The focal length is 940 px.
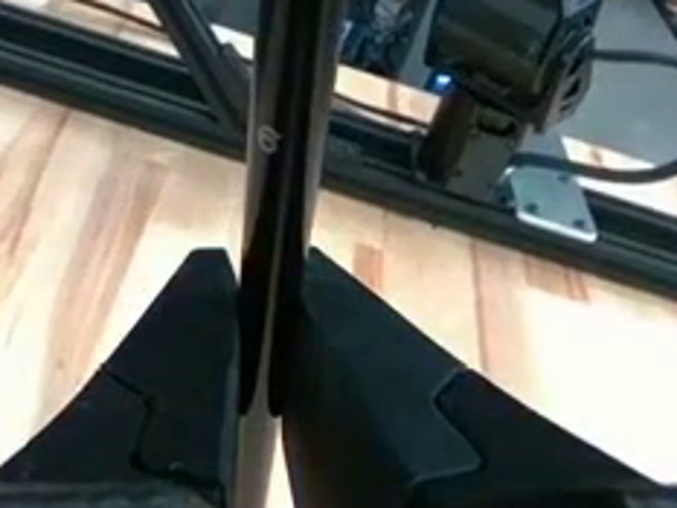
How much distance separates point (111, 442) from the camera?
0.211ft

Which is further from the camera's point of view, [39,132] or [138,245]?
[39,132]

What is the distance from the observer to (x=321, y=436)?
83 mm

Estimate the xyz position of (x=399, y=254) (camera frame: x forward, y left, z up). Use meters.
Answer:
(0.560, -0.033, 0.001)

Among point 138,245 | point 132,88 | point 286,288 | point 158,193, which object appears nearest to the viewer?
point 286,288

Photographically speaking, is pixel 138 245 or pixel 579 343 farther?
pixel 579 343

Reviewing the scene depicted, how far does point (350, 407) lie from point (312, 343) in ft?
0.038

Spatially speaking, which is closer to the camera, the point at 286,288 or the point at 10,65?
the point at 286,288

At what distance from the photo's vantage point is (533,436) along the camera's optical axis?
0.226ft

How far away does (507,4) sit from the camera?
51.4 cm

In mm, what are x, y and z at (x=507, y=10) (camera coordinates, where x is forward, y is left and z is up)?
(516, -89, 131)

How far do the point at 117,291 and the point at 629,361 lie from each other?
0.282m

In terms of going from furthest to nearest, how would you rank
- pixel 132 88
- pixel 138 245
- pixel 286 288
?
pixel 132 88
pixel 138 245
pixel 286 288

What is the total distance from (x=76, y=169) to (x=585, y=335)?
0.297 meters

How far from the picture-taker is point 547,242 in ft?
1.976

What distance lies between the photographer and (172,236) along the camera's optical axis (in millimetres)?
501

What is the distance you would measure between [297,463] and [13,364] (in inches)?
13.03

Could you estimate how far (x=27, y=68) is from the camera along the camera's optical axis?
55.6 cm

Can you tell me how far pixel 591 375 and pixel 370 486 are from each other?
18.91 inches

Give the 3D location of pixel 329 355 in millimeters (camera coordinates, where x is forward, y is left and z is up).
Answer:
(80, 1, -8)

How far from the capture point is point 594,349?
1.811 ft

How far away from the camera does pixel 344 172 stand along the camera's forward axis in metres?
0.583
